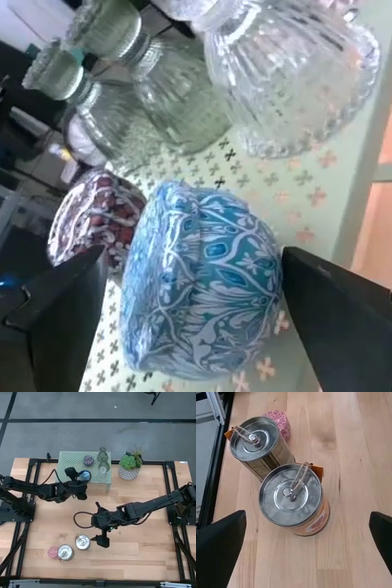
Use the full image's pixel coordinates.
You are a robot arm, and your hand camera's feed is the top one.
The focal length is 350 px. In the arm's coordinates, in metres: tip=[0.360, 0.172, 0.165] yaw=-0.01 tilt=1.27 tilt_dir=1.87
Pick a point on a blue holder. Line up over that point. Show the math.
Blue holder: at (201, 281)
Where the gripper would land: (192, 261)
Gap right in the image ~ 0.010 m
Gap up in the image ~ -0.016 m
Image right, in the arm's axes = (cos(yaw), sin(yaw)) = (cos(-0.01), sin(-0.01)) = (1.000, -0.010)
Image up, in the arm's axes = (-sin(yaw), cos(yaw)) = (0.010, 1.000)
Move = gap right * image right + gap up * image up = 0.010 * (1.000, -0.010) + (-0.016) * (0.010, 1.000) = (0.010, -0.016) m
Target = tip + move = (0.360, 0.172) + (0.010, -0.016) = (0.370, 0.156) m
Distance to move = sqrt(0.010**2 + (-0.016)**2) = 0.019 m
Lined up to begin with (within 0.02 m)? 0.019 < 0.02, so yes
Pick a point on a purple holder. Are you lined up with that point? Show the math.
Purple holder: at (89, 215)
Where the gripper would land: (192, 261)
Gap right in the image ~ -0.068 m
Gap up in the image ~ 0.064 m
Image right, in the arm's axes = (cos(yaw), sin(yaw)) = (cos(-0.01), sin(-0.01)) = (1.000, -0.010)
Image up, in the arm's axes = (-sin(yaw), cos(yaw)) = (0.010, 1.000)
Move = gap right * image right + gap up * image up = -0.068 * (1.000, -0.010) + 0.064 * (0.010, 1.000) = (-0.067, 0.065) m
Target = tip + move = (0.360, 0.172) + (-0.067, 0.065) = (0.293, 0.237) m
Distance to move = sqrt((-0.067)**2 + 0.065**2) = 0.093 m
Lined up (within 0.02 m)? 0.093 >= 0.02, so no
